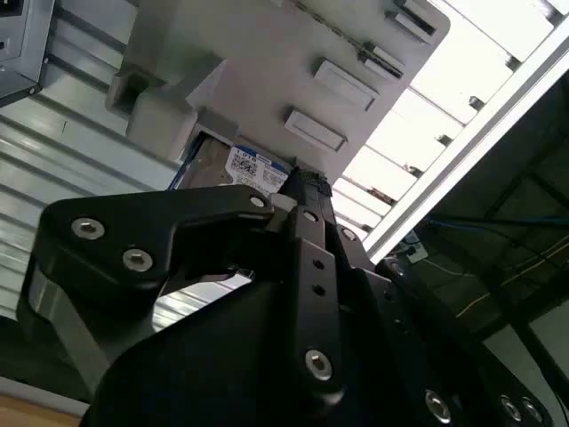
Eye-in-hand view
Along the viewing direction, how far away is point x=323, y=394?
Roughly 5.8 centimeters.
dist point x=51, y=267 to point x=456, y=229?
roughly 144.9 centimeters
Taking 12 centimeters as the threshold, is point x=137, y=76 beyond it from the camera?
yes
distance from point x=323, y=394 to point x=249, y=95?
It comes to 28.0 centimeters.
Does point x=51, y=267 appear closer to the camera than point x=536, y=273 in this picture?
yes
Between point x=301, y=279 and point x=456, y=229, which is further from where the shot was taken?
Point x=456, y=229 is more distant.
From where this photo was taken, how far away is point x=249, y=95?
Around 30.4 centimeters.
